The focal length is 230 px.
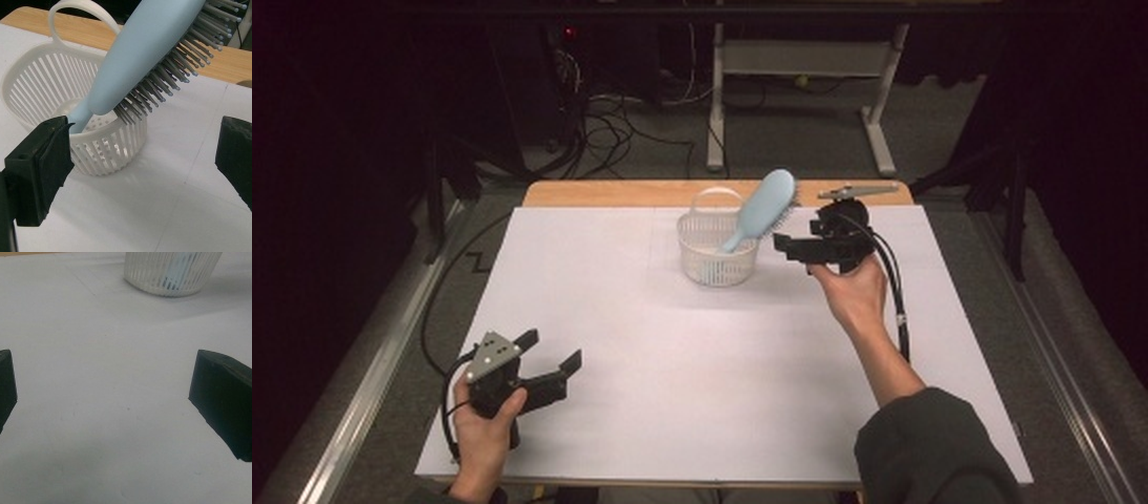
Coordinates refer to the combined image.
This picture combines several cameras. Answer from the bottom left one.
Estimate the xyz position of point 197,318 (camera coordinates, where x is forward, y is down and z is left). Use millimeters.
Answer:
(300, -74, -88)

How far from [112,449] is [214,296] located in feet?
0.983

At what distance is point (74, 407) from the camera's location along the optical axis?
0.550 ft

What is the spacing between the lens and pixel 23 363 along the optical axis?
0.186 m

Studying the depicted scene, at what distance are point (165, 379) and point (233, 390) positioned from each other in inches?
4.87

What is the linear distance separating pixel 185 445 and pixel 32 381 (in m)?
0.124

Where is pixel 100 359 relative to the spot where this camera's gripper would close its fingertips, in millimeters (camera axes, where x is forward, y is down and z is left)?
(103, -12, 13)

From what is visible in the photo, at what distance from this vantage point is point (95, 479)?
0.136 metres

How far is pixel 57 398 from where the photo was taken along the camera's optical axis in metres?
0.169

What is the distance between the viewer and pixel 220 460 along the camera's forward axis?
0.166m

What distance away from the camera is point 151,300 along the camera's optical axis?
312 mm

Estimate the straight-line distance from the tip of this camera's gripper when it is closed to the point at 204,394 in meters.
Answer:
0.045

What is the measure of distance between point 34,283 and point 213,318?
238 millimetres

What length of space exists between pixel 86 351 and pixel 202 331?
0.477 feet

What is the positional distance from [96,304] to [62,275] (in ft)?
0.288

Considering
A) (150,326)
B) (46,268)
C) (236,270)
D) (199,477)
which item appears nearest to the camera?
(199,477)

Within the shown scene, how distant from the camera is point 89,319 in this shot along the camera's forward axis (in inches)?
9.93

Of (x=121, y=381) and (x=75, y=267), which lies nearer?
(x=121, y=381)

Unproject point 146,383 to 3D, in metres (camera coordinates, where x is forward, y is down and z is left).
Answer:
(0.202, 0.005, -0.017)

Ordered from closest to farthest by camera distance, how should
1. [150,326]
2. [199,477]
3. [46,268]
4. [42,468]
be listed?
[42,468], [199,477], [150,326], [46,268]

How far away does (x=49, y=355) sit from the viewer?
199mm

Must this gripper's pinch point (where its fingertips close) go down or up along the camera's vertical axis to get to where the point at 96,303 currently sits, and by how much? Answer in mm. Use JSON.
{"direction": "up", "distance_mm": 87}

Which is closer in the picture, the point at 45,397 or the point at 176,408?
the point at 45,397

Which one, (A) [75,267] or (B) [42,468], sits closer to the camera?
(B) [42,468]

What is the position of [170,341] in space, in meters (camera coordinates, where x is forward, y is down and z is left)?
(0.253, -0.039, -0.046)

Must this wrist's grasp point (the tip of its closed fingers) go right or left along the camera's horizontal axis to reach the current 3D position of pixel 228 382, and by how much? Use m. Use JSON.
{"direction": "right", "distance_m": 0.048}

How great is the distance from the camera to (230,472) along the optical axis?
0.161 meters
